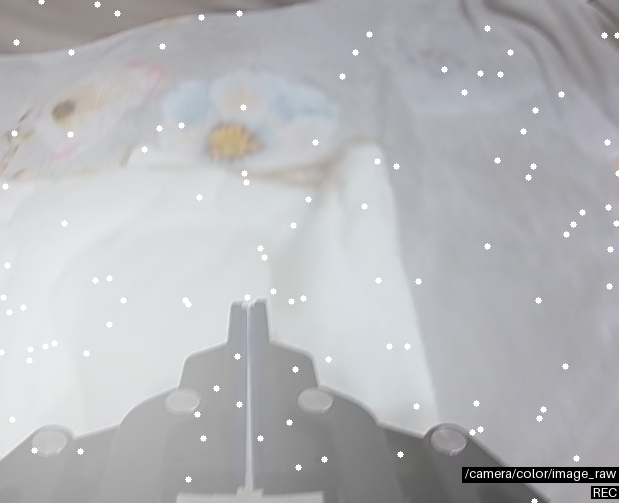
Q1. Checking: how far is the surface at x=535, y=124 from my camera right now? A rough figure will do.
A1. ~0.36 meters

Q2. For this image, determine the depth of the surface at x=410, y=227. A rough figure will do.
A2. ~0.29 meters

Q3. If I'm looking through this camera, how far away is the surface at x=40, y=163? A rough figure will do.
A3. ~0.38 meters

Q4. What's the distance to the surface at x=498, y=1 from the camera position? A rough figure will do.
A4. ~0.42 meters

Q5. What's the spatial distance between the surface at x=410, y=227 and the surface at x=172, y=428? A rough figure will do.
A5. ~0.24 meters

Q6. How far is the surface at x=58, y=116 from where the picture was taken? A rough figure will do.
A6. ~0.41 meters

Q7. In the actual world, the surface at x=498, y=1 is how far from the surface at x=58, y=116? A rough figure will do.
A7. ~0.55 meters

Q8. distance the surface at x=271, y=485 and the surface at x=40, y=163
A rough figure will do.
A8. ~0.44 meters

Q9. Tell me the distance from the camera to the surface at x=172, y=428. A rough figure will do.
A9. ~0.07 meters

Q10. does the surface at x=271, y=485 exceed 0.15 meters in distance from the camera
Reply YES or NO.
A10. NO

